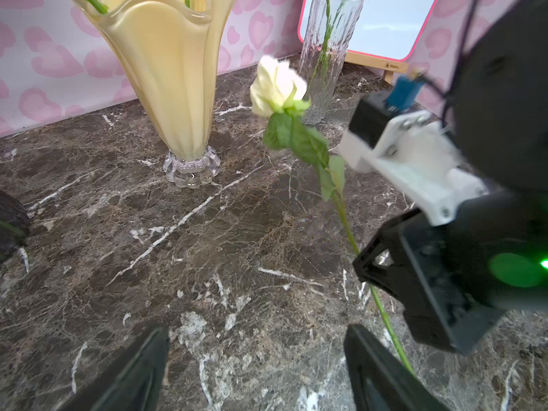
The camera's distance to point (x=5, y=37) comes out to 12.4 in.
From the lens, point (x=175, y=322) is about 10.1 in away.
The depth of point (x=274, y=166) is 15.9 in.
In terms of distance to the camera, between point (x=489, y=367) and point (x=231, y=367) the larger belongs to point (x=489, y=367).
Point (x=111, y=199) lies at roughly 12.8 in from the camera.
The z-distance from the camera to point (x=99, y=389) is 2.2 in.
